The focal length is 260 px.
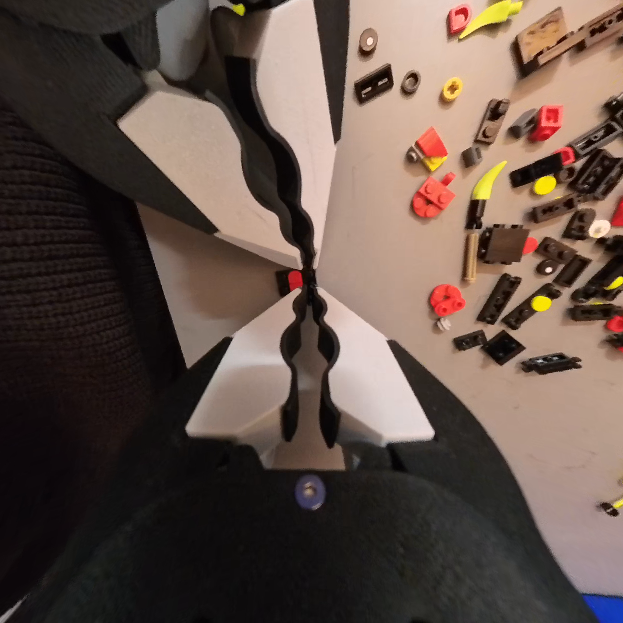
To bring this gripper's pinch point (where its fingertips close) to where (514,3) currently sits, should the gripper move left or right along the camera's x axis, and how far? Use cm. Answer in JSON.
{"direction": "right", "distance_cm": 8.2}

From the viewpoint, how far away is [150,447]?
0.061 m

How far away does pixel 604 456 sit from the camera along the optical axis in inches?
6.62

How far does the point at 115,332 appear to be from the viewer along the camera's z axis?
0.508 feet

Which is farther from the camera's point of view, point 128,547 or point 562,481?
point 562,481

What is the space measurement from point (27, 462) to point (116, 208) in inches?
5.72

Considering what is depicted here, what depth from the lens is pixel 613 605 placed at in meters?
0.202

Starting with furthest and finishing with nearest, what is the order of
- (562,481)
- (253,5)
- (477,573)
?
(562,481), (253,5), (477,573)

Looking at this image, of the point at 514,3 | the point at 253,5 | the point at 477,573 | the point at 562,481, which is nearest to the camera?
the point at 477,573

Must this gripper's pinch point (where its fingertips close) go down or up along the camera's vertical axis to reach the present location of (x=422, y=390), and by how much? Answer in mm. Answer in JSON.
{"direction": "down", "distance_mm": 37}

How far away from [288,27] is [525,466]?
264 mm

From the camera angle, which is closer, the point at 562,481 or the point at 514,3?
the point at 514,3

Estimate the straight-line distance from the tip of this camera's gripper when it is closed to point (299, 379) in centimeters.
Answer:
7.2

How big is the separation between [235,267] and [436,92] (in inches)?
5.38

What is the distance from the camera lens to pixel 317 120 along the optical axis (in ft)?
0.302

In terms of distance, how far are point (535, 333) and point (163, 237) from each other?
9.11 inches

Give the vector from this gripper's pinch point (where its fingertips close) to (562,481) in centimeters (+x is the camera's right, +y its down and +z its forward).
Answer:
(17.2, 13.1, 2.7)

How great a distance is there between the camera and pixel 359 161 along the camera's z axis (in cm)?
13.5

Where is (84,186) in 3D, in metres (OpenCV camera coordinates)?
(-0.124, -0.068, 0.143)

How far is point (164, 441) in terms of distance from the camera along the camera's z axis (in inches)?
2.44

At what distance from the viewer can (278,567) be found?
0.135 ft

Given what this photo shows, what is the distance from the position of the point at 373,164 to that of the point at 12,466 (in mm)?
234

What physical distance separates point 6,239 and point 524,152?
240mm

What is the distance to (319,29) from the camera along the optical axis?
0.076 meters

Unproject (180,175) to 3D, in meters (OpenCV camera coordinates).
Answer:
(-0.039, -0.041, 0.078)

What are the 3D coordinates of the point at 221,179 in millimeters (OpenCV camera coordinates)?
(-29, -43, 85)

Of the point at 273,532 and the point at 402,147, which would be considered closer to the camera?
the point at 273,532
